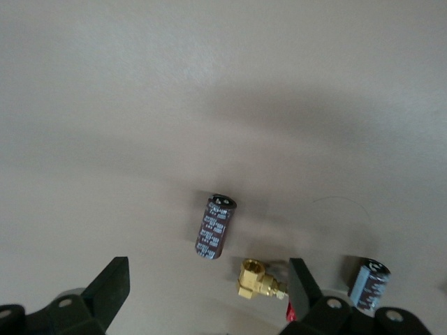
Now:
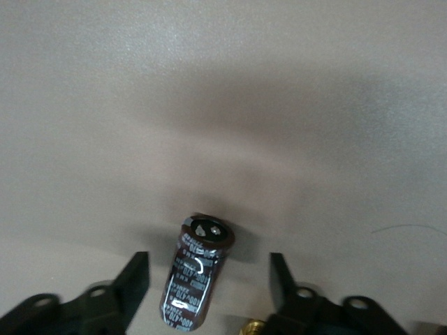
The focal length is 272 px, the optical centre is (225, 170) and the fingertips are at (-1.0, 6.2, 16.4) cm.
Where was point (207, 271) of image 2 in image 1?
[222, 222]
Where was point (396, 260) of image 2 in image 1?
[328, 217]
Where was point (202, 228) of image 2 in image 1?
[219, 200]
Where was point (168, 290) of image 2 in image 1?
[200, 235]
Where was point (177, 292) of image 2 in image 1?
[206, 235]
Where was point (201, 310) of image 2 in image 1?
[219, 247]
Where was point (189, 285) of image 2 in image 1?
[213, 230]
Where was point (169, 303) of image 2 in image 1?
[201, 243]
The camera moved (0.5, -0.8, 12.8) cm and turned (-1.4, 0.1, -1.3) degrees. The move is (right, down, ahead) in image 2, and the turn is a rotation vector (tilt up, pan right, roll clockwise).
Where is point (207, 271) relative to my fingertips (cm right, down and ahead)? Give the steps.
Match in image 1: (222, 222)
Lens distortion: small
Corrected for the turn = (222, 222) rotated by (1.4, -0.1, 1.3) degrees = (220, 215)
Disparity in y = 215 - 271 = -56 px
Pixels from centre = 215 - 170 = 45 px
Depth = (focal length · move down - pixels from centre · move ahead) / disparity = (272 · (-0.8) - 45 · 12.8) / (-56) = (-217.6 - 576) / (-56) = -793.6 / (-56) = 14.2 cm
Right of the camera = (x - centre x) · depth / focal length = (207 - 225) · 14.2 / 272 = -0.9 cm
Down from the camera = (y - centre y) · depth / focal length = (271 - 170) · 14.2 / 272 = 5.3 cm
Offset = (right, down, depth) - fingertips = (-0.9, 5.3, 14.2) - (-1.0, 6.2, 16.4) = (0.1, -0.9, -2.2) cm
Between the fingers? maybe
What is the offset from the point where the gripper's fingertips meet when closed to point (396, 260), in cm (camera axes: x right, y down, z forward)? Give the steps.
Match in image 1: (328, 217)
Lens distortion: small
Corrected for the turn = (328, 217) rotated by (1.4, -0.1, 1.3) degrees = (326, 212)
Disparity in x = 326 - 396 = -70 px
Pixels from centre = 326 - 225 = 101 px
Depth = (focal length · move right - pixels from centre · move ahead) / disparity = (272 · 0.5 - 101 · 12.8) / (-70) = (136 - 1292.8) / (-70) = -1156.8 / (-70) = 16.5 cm
Right of the camera = (x - centre x) · depth / focal length = (396 - 225) · 16.5 / 272 = 10.4 cm
Down from the camera = (y - centre y) · depth / focal length = (260 - 170) · 16.5 / 272 = 5.5 cm
Offset = (right, down, depth) - fingertips = (10.4, 5.5, 16.5) - (-1.0, 6.2, 16.4) = (11.4, -0.7, 0.1) cm
Between the fingers? no
